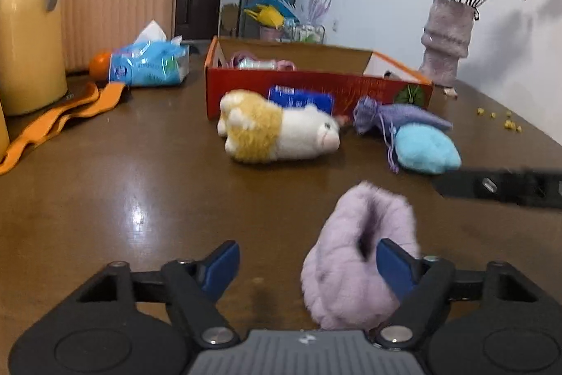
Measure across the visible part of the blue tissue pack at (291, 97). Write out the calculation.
True size ≈ 7.6 cm
Endpoints: (268, 94), (333, 105)
Size in pixels = √((333 − 268)² + (105 − 94)²) = 66 px
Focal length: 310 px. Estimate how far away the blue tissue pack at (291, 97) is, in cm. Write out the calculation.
Depth = focal length × true size / size in pixels = 310 × 7.6 / 66 = 35.7 cm
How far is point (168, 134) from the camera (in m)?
0.337
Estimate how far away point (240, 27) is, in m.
2.951
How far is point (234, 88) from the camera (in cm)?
36.2
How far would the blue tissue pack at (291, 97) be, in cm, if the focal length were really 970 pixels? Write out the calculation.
Depth = focal length × true size / size in pixels = 970 × 7.6 / 66 = 111.7 cm
